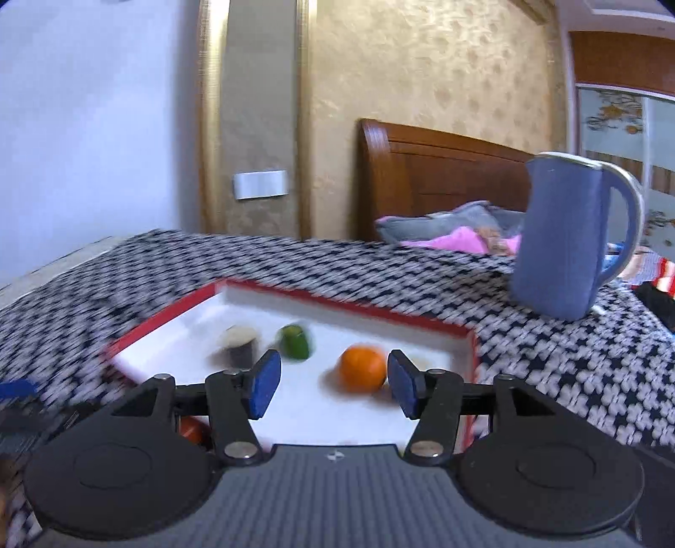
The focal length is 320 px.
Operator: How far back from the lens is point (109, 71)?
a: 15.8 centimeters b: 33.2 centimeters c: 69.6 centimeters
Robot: c
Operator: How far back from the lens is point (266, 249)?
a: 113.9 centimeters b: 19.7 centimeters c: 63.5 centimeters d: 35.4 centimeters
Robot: c
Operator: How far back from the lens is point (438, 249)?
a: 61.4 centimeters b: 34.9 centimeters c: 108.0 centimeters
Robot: a
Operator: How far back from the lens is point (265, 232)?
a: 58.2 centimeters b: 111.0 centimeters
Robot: b
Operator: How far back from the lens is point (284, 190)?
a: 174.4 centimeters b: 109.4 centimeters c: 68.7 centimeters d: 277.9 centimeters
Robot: b
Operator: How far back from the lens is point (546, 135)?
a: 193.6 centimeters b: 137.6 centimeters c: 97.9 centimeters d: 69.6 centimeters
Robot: a
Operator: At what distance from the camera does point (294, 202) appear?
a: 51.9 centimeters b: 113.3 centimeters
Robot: b
